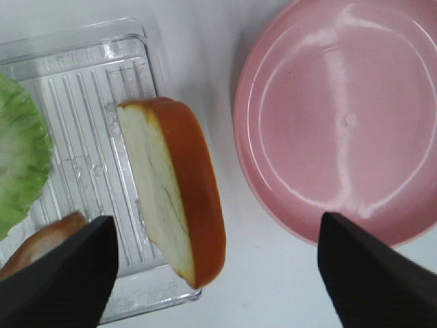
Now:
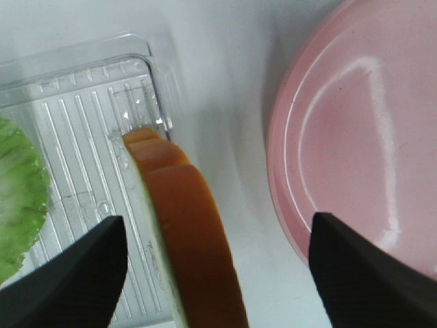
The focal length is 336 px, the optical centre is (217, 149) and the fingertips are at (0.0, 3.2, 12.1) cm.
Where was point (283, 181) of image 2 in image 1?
[247, 145]
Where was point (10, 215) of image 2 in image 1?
[19, 171]
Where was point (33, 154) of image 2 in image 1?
[39, 120]
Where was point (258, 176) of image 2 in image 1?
[226, 142]
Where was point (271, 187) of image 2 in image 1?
[237, 149]
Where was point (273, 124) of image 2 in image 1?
[238, 97]
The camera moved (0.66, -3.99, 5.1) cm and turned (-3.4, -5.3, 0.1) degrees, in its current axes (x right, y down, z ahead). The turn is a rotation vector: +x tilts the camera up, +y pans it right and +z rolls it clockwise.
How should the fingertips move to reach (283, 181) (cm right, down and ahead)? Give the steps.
Same point in image 1: (247, 145)
Lens distortion: small
With the camera's turn undone = (247, 145) rotated by (3.4, 5.3, -0.1) degrees = (279, 125)
Disparity in y = 125 - 181 = -56 px
Pixels from centre = 125 - 149 = -24 px
Depth = (focal length · move down - pixels from centre · move ahead) / disparity = (336 · (-3.99) - (-24) · 5.1) / (-56) = (-1340.64 - (-122.4)) / (-56) = -1218.24 / (-56) = 21.8 cm
Right of the camera = (x - centre x) · depth / focal length = (283 - 217) · 21.8 / 336 = 4.3 cm
Down from the camera = (y - centre y) · depth / focal length = (181 - 149) · 21.8 / 336 = 2.1 cm
Offset = (right, down, depth) - fingertips = (4.3, 2.1, 21.8) - (0.0, 3.2, 12.1) = (4.3, -1.1, 9.7) cm
Would closing now pinch that exact spot? no
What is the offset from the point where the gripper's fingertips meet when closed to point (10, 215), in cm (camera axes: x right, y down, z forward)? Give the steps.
Same point in image 1: (19, 171)
Lens distortion: small
With the camera's turn undone = (19, 171) rotated by (3.4, 5.3, -0.1) degrees = (59, 151)
Disparity in y = 151 - 215 = -64 px
Pixels from centre = 151 - 149 = 2 px
Depth = (focal length · move down - pixels from centre · move ahead) / disparity = (336 · (-3.99) - 2 · 5.1) / (-64) = (-1340.64 - 10.2) / (-64) = -1350.84 / (-64) = 21.1 cm
Right of the camera ≈ -12.8 cm
Down from the camera ≈ 4.1 cm
Offset = (right, down, depth) - fingertips = (-12.8, 4.1, 21.1) - (0.0, 3.2, 12.1) = (-12.8, 0.9, 9.0) cm
Would closing now pinch that exact spot? no
